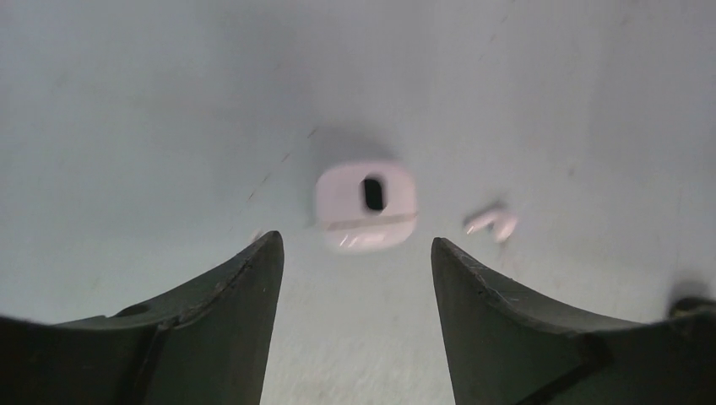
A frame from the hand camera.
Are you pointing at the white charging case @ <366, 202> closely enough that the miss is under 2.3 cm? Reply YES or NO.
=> YES
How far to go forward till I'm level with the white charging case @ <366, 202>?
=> Estimated 0.032 m.
